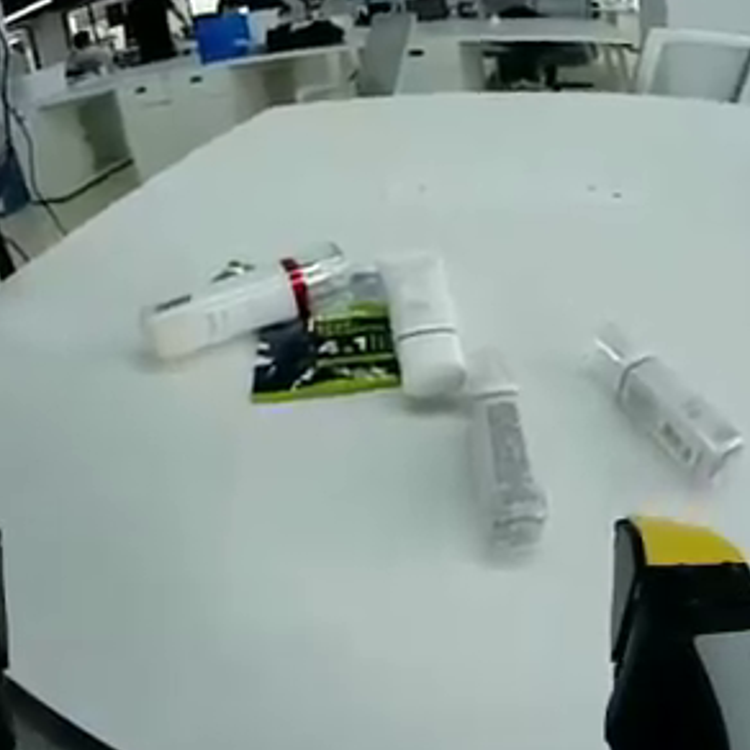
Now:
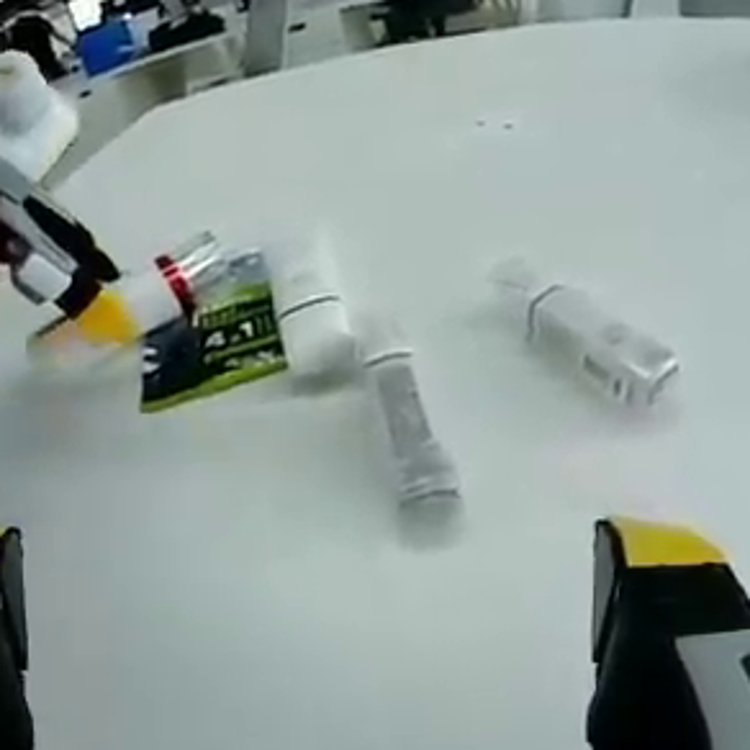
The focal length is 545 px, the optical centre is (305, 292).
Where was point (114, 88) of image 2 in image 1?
[226, 79]
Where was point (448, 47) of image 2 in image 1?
[567, 103]
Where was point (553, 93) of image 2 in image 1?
[662, 169]
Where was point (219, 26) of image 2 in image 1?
[339, 37]
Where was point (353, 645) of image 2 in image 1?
[427, 644]
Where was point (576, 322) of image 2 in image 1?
[663, 392]
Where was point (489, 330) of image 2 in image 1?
[583, 383]
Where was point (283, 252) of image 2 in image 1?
[402, 278]
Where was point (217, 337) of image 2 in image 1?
[330, 345]
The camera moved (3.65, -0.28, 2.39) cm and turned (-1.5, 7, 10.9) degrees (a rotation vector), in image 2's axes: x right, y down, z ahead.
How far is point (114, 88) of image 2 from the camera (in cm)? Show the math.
In image 1: (226, 79)
Lens distortion: too large to triangulate
Estimated depth: about 248.9 cm
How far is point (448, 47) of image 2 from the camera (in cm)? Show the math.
In image 1: (567, 103)
Lens distortion: too large to triangulate
Estimated depth: about 90.3 cm
